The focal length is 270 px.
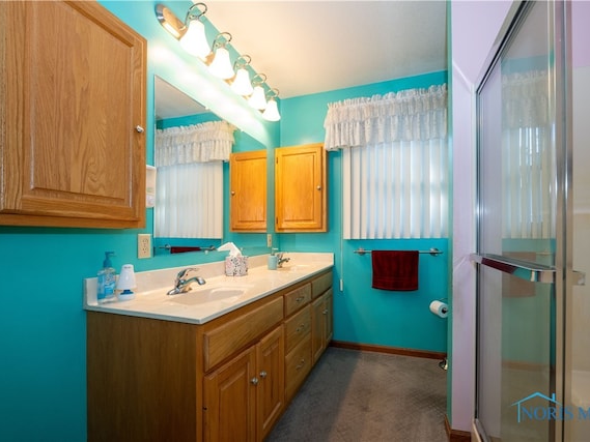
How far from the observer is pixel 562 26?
2.34ft

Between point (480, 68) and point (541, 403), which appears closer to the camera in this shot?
point (541, 403)

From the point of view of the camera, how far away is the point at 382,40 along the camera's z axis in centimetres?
197

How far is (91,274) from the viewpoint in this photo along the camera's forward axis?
1103 mm

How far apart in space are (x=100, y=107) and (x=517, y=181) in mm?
1500

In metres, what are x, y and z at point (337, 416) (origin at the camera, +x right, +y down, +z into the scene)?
(0.25, 1.16, 1.59)

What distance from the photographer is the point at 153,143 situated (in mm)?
1399

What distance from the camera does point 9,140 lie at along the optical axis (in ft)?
2.20

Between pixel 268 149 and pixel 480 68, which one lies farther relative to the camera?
pixel 268 149

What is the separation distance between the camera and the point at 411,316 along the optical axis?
7.83ft

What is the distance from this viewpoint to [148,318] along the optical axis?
3.16 feet

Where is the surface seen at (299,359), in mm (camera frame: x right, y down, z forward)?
(26, 899, 1741)

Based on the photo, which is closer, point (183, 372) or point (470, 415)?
point (183, 372)

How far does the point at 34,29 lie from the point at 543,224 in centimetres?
156

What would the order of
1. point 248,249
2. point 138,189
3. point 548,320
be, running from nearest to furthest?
point 548,320
point 138,189
point 248,249

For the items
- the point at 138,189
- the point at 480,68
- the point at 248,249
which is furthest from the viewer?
the point at 248,249

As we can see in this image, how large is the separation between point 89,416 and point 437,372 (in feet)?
7.35

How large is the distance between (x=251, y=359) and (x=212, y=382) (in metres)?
0.27

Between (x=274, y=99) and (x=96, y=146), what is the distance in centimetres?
182

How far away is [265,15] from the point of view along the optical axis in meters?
1.73

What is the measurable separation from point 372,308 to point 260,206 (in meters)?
1.40

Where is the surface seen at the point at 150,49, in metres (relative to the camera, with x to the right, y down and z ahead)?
(-0.73, -0.87, 1.36)

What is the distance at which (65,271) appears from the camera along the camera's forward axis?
39.9 inches
